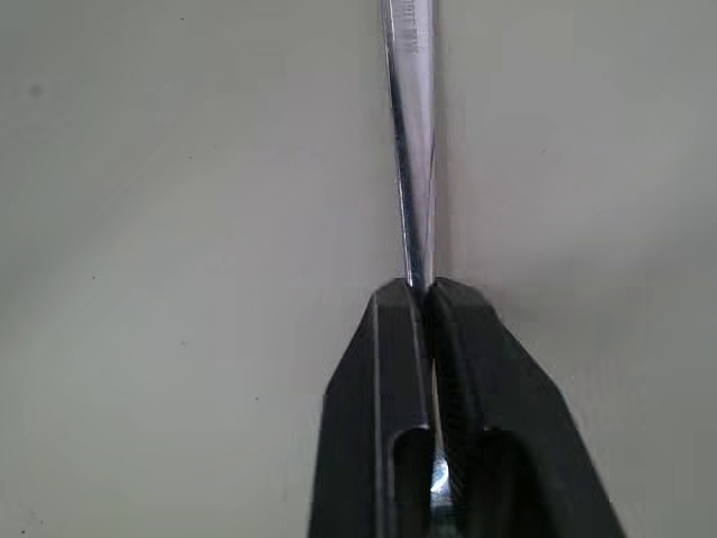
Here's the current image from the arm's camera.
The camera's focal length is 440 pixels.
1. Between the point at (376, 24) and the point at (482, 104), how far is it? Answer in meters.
Best guess: 0.032 m.
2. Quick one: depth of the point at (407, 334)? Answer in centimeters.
7.2 cm from the camera.
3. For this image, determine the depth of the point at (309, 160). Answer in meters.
0.108 m.
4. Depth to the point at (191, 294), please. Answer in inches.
The depth is 4.5 in.
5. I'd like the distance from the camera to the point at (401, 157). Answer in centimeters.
Depth: 9.9 cm.
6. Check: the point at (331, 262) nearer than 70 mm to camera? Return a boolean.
False
